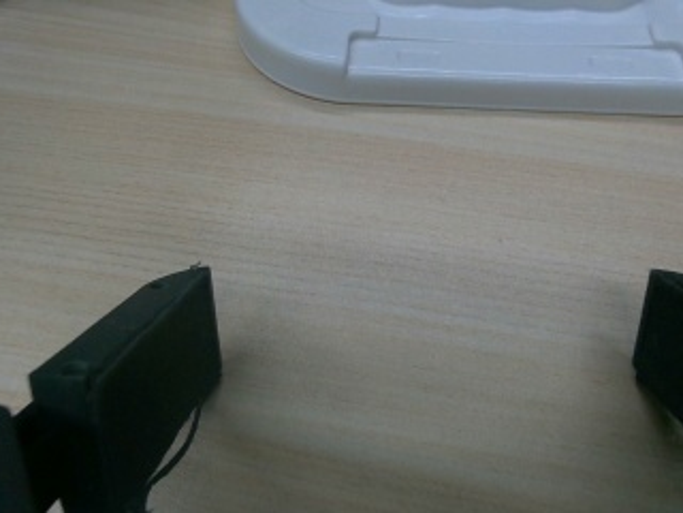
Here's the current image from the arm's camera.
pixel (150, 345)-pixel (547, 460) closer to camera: Pixel (150, 345).
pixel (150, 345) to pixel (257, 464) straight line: 4.0 cm.
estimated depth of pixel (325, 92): 13.4 cm.
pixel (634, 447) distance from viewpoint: 8.6 cm.
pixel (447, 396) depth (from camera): 9.4 cm.
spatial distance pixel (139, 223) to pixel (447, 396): 8.5 cm.
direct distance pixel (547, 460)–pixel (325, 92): 10.8 cm.
